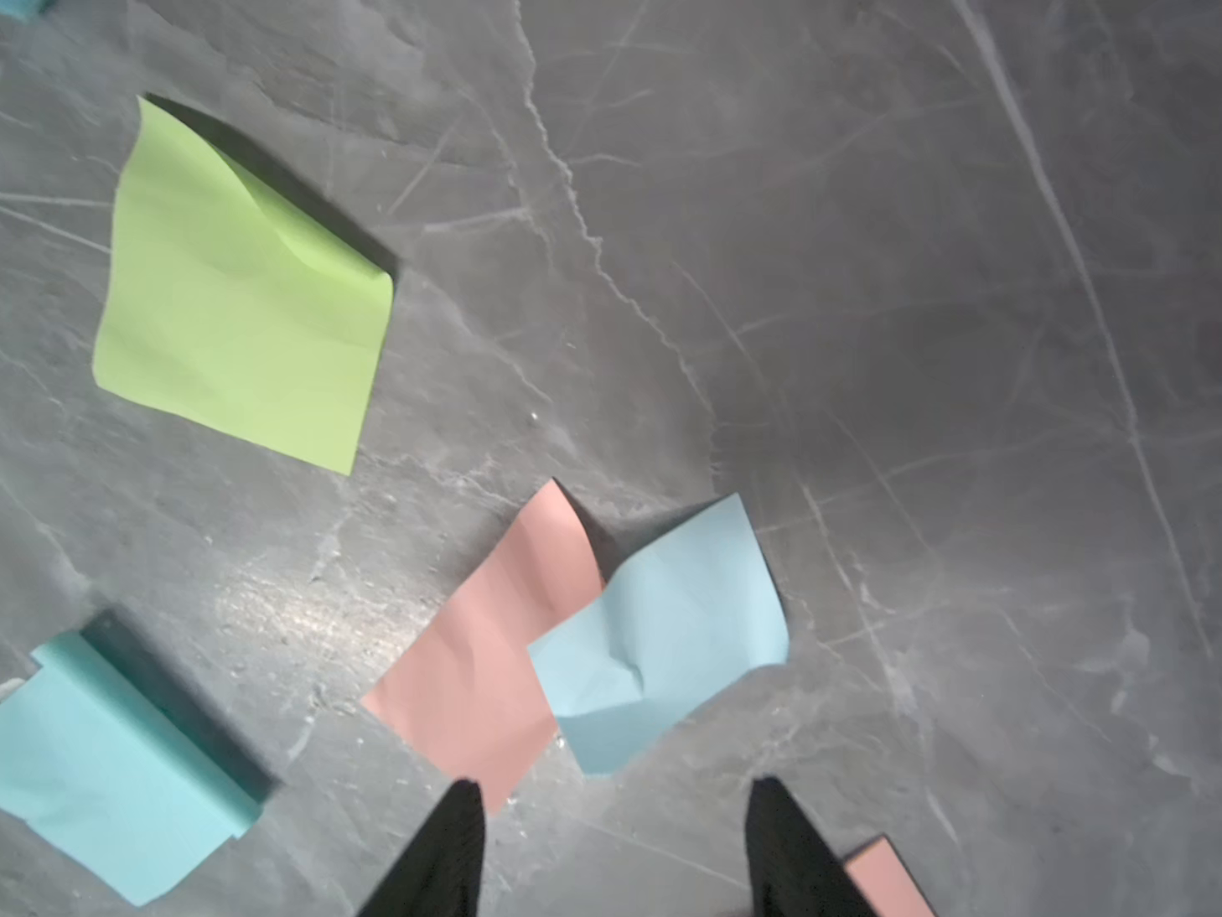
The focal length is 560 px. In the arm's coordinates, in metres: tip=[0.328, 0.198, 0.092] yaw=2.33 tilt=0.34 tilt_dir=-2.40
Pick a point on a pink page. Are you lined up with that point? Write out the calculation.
Pink page: pixel (460, 700)
Spot straight below the gripper: (601, 656)
Offset right in the image ≈ -0.039 m
Offset up in the image ≈ -0.012 m
Image right, in the arm's axes = (cos(yaw), sin(yaw)) = (cos(2.33), sin(2.33)) = (-0.688, 0.725)
Image up, in the arm's axes = (-sin(yaw), cos(yaw)) = (-0.725, -0.688)
Move = offset right × image right + offset up × image up = -0.039 × (-0.688, 0.725) + (-0.012) × (-0.725, -0.688) = (0.036, -0.020) m
Goal = tip + move = (0.328, 0.198) + (0.036, -0.020) = (0.364, 0.178) m
Distance to move = √(0.036² + (-0.020)²) = 0.041 m
Lined up (within 0.02 m)? 0.041 ≥ 0.02, so no
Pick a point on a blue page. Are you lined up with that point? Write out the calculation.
Blue page: pixel (684, 623)
Spot straight below the gripper: (601, 656)
Offset right in the image ≈ 0.023 m
Offset up in the image ≈ 0.006 m
Image right, in the arm's axes = (cos(yaw), sin(yaw)) = (cos(2.33), sin(2.33)) = (-0.688, 0.725)
Image up, in the arm's axes = (-sin(yaw), cos(yaw)) = (-0.725, -0.688)
Move = offset right × image right + offset up × image up = 0.023 × (-0.688, 0.725) + 0.006 × (-0.725, -0.688) = (-0.020, 0.013) m
Goal = tip + move = (0.328, 0.198) + (-0.020, 0.013) = (0.308, 0.211) m
Distance to move = √((-0.020)² + 0.013²) = 0.024 m
Lined up (within 0.02 m)? 0.024 ≥ 0.02, so no
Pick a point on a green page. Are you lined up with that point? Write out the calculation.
Green page: pixel (248, 312)
Spot straight below the gripper: (601, 656)
Offset right in the image ≈ -0.101 m
Offset up in the image ≈ 0.087 m
Image right, in the arm's axes = (cos(yaw), sin(yaw)) = (cos(2.33), sin(2.33)) = (-0.688, 0.725)
Image up, in the arm's axes = (-sin(yaw), cos(yaw)) = (-0.725, -0.688)
Move = offset right × image right + offset up × image up = -0.101 × (-0.688, 0.725) + 0.087 × (-0.725, -0.688) = (0.006, -0.133) m
Goal = tip + move = (0.328, 0.198) + (0.006, -0.133) = (0.334, 0.065) m
Distance to move = √(0.006² + (-0.133)²) = 0.133 m
Lined up (within 0.02 m)? 0.133 ≥ 0.02, so no
